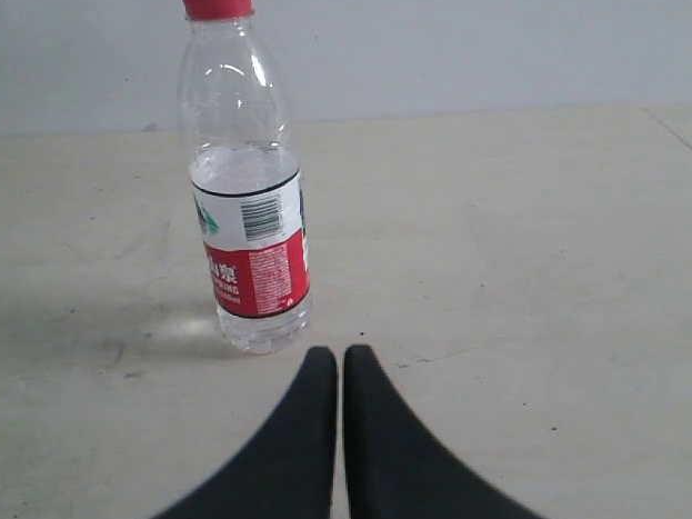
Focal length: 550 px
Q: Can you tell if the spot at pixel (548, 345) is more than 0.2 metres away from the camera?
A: Yes
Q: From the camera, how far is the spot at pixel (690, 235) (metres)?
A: 0.444 metres
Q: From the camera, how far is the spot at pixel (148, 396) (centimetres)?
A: 33.7 centimetres
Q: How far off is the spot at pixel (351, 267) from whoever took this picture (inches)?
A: 16.9 inches
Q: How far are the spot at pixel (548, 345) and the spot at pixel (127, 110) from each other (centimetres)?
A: 53.3 centimetres
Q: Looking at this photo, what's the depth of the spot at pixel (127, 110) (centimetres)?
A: 64.2 centimetres
